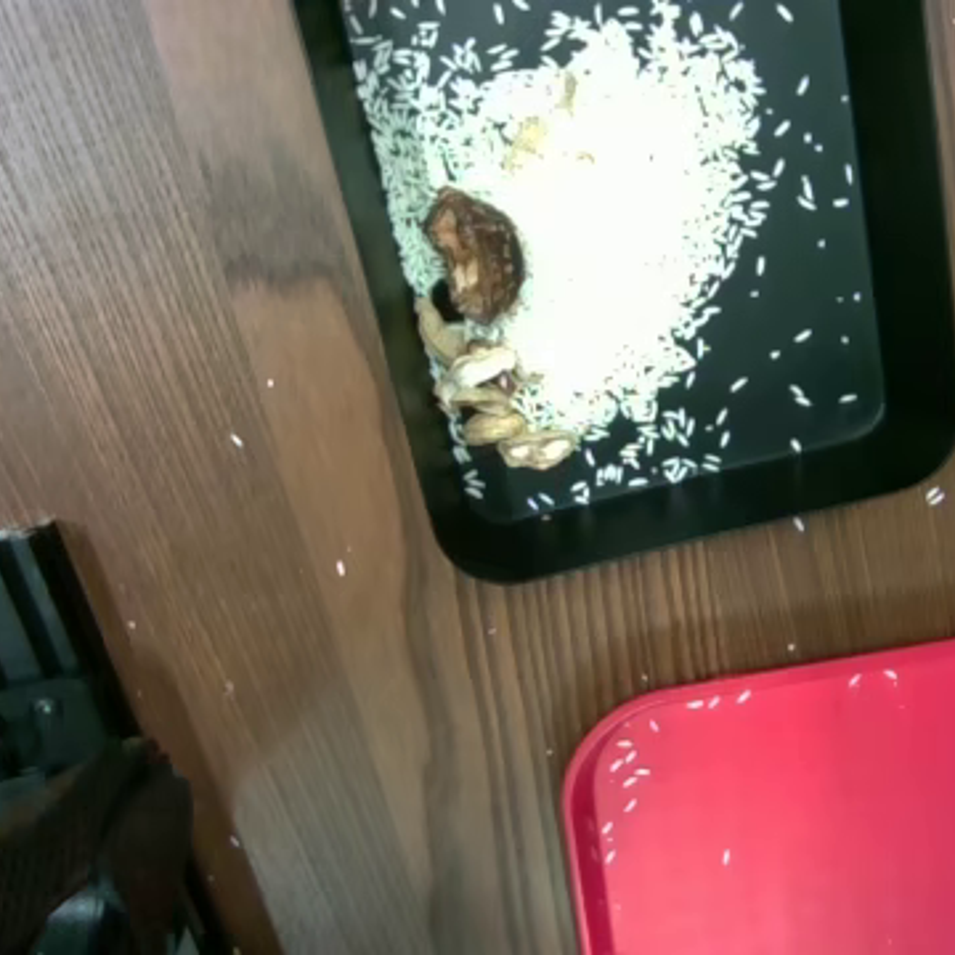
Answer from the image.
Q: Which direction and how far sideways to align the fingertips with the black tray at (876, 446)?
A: Right by 10.9 cm.
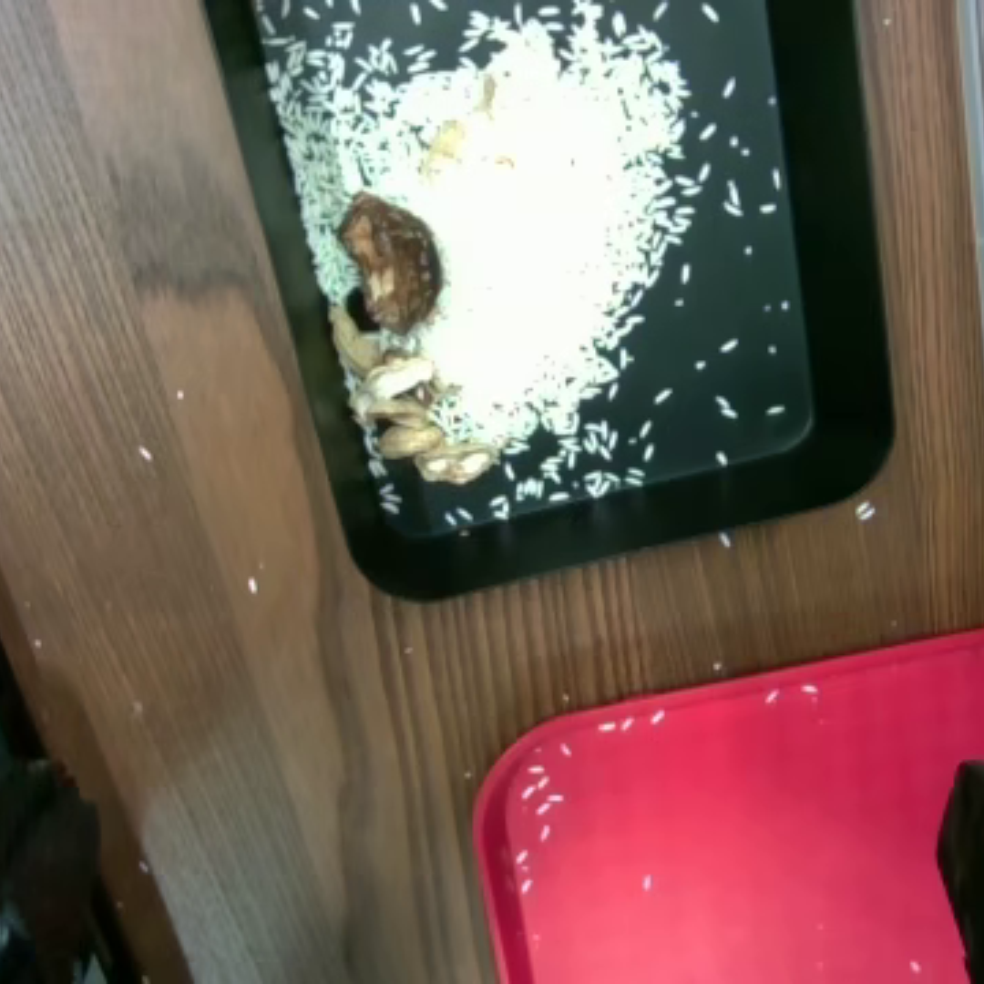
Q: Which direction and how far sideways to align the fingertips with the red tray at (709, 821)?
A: Right by 8.2 cm.
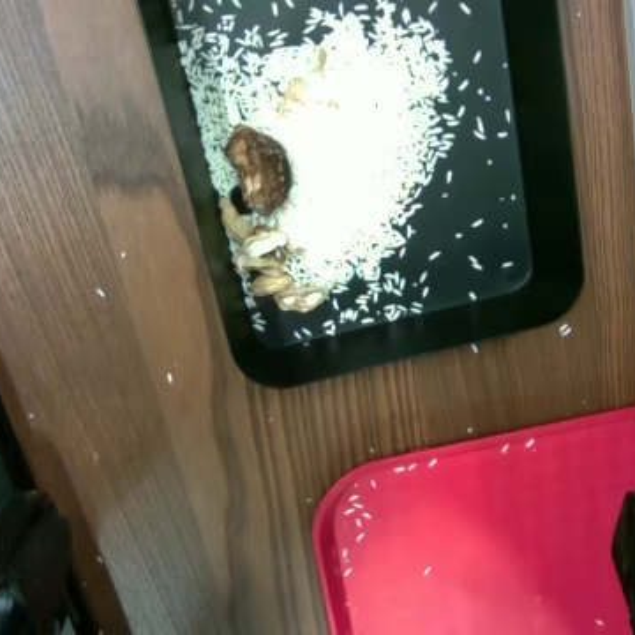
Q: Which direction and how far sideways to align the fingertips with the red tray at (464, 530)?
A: Right by 8.2 cm.
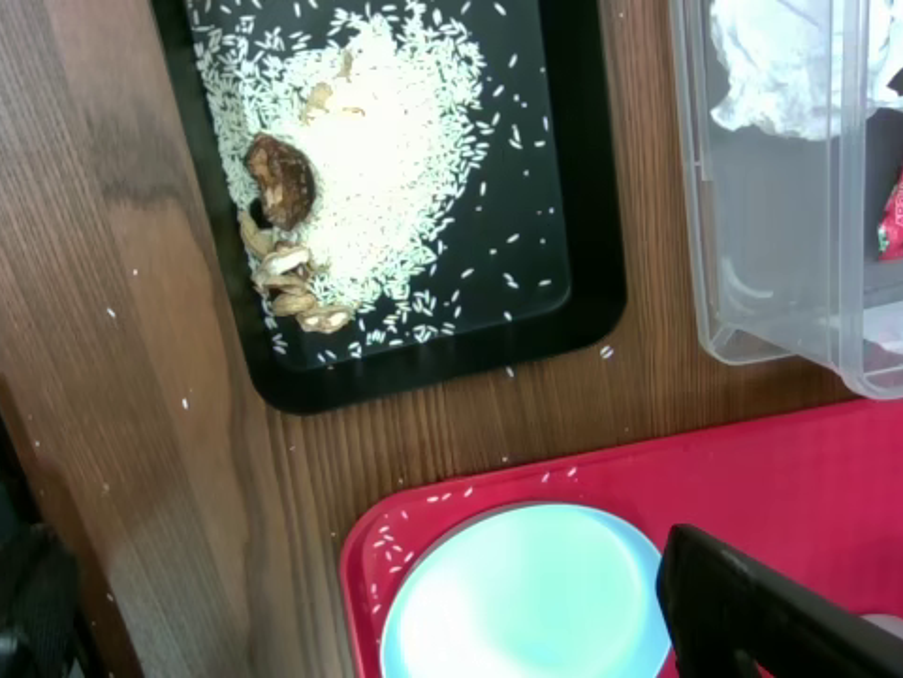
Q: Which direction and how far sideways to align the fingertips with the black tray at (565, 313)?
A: Right by 11.0 cm.
